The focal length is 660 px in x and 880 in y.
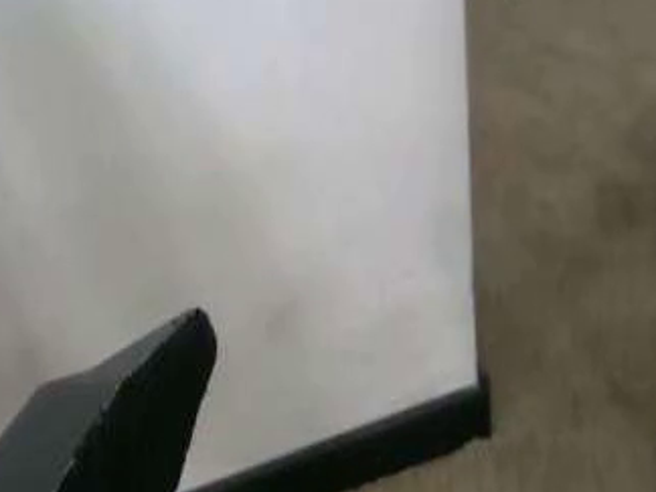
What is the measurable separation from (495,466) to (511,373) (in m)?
0.117

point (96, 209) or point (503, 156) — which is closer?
point (96, 209)

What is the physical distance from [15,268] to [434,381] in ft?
1.149

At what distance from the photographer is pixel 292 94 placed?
499mm

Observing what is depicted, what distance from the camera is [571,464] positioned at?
1.989 feet

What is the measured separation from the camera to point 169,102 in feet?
1.585

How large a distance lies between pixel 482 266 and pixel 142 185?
0.520 m

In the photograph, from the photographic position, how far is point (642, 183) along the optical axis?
3.251ft

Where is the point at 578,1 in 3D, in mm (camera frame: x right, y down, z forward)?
(673, -494, 1741)

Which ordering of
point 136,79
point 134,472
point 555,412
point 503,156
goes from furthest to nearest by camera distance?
point 503,156 > point 555,412 > point 136,79 > point 134,472

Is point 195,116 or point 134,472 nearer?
point 134,472

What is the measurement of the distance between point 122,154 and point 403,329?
0.254 meters

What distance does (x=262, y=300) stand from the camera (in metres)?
0.547

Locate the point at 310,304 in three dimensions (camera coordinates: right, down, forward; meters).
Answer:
(-0.013, 0.038, 0.558)

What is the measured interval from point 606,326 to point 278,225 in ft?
1.439

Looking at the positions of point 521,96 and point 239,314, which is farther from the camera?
point 521,96

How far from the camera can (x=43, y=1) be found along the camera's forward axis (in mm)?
448

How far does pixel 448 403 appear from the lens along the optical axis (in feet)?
2.045

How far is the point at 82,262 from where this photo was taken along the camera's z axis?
504 millimetres

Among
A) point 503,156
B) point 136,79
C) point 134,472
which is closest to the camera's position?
point 134,472

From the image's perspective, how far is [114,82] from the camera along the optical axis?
1.547 ft

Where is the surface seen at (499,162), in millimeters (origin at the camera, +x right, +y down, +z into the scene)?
(293, -106, 1109)

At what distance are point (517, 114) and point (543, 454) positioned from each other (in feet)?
2.364
